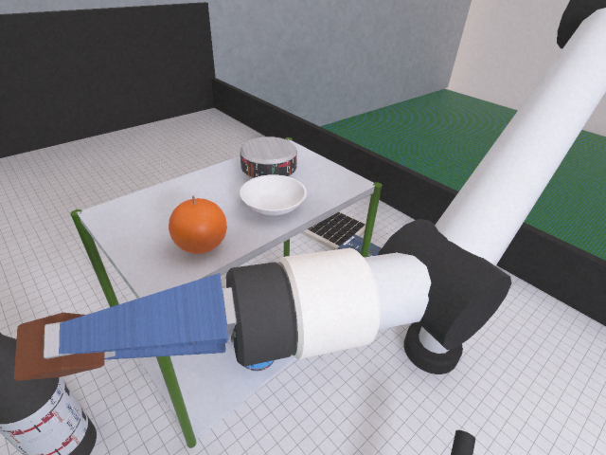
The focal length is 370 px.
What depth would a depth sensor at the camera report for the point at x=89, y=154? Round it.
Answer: Roughly 121 cm.
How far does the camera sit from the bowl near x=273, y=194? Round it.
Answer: Roughly 51 cm.
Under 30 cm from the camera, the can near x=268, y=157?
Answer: No.
